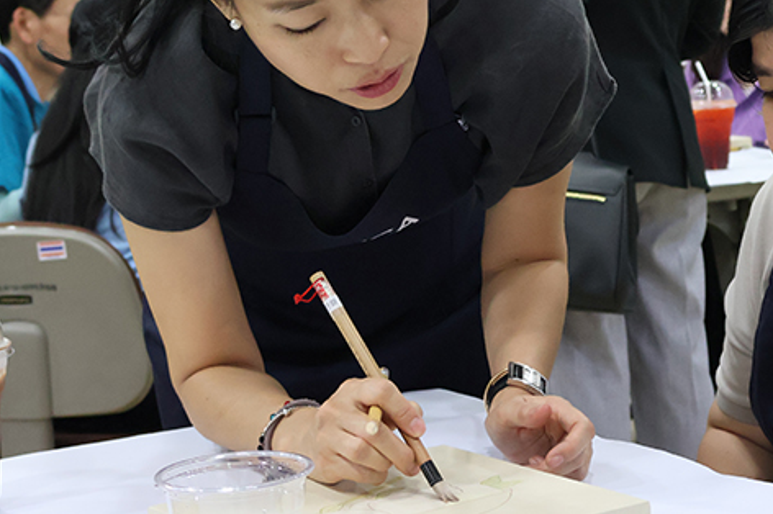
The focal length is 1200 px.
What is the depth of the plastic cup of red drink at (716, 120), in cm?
312.9
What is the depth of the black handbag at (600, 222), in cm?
211.7
